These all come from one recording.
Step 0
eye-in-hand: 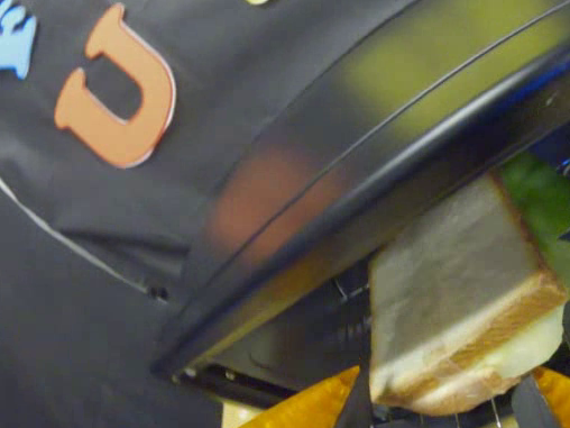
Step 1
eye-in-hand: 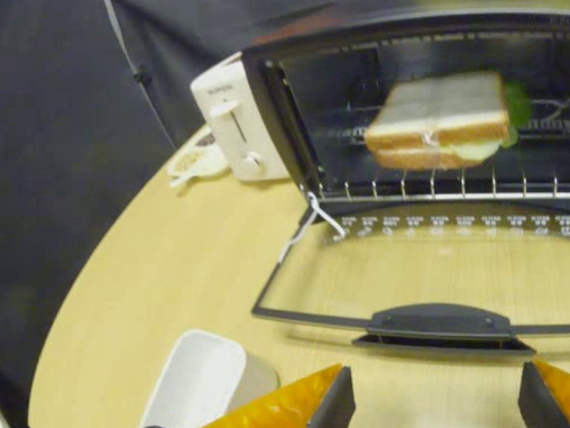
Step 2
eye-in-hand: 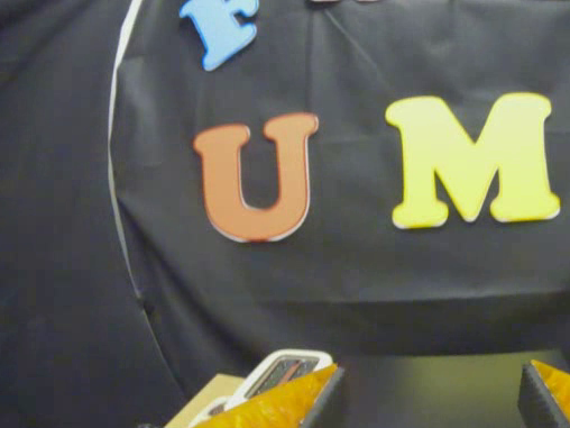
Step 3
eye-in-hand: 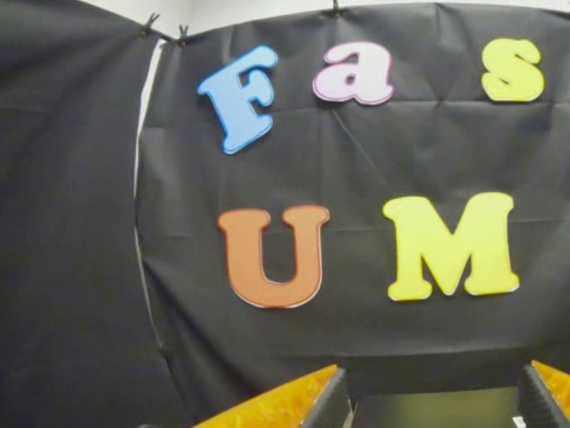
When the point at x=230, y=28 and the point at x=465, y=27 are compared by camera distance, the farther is the point at x=230, y=28.
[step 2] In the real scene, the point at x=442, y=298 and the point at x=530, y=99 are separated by 0.518 metres, point to point.
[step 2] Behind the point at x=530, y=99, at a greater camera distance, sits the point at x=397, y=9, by 0.100 metres.
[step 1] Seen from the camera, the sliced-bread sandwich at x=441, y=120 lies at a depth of 0.233 metres.
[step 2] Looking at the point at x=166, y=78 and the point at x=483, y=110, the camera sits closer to the point at x=483, y=110.
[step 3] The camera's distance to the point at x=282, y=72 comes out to 1.055 metres.
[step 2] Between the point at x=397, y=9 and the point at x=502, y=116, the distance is 0.385 metres.
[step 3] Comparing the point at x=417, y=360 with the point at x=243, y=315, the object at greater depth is the point at x=243, y=315.
